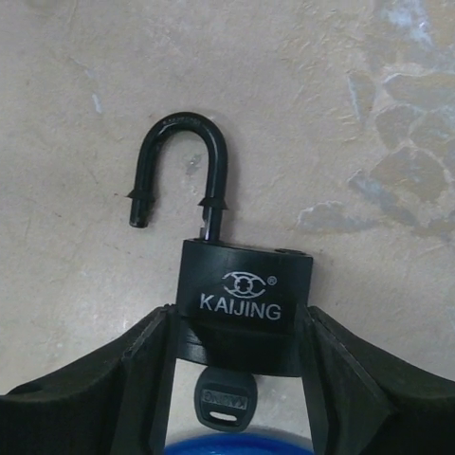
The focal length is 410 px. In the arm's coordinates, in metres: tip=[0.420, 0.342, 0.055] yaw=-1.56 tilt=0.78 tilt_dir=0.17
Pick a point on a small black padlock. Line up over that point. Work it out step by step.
Small black padlock: at (245, 294)
Spot straight below the gripper: (242, 326)
Error right in the image ≈ 0.002 m
Error up in the image ≈ 0.013 m
Image right, in the arm's axes = (cos(yaw), sin(yaw)) = (cos(-1.56), sin(-1.56)) = (0.011, -1.000)
Image up, in the arm's axes = (-sin(yaw), cos(yaw)) = (1.000, 0.011)
Move = error right × image right + error up × image up = 0.002 × (0.011, -1.000) + 0.013 × (1.000, 0.011) = (0.013, -0.002) m
Goal = tip + move = (0.420, 0.342) + (0.013, -0.002) = (0.433, 0.340) m
Distance to move = √(0.013² + (-0.002)²) = 0.013 m
Lined up already (within 0.02 m)? 0.013 < 0.02, so yes
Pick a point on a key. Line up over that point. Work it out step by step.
Key: at (222, 397)
Spot straight below the gripper: (242, 326)
Error right in the image ≈ -0.010 m
Error up in the image ≈ -0.032 m
Image right, in the arm's axes = (cos(yaw), sin(yaw)) = (cos(-1.56), sin(-1.56)) = (0.011, -1.000)
Image up, in the arm's axes = (-sin(yaw), cos(yaw)) = (1.000, 0.011)
Move = error right × image right + error up × image up = -0.010 × (0.011, -1.000) + (-0.032) × (1.000, 0.011) = (-0.032, 0.010) m
Goal = tip + move = (0.420, 0.342) + (-0.032, 0.010) = (0.388, 0.352) m
Distance to move = √((-0.032)² + 0.010²) = 0.034 m
Lined up already (within 0.02 m)? 0.034 ≥ 0.02, so no
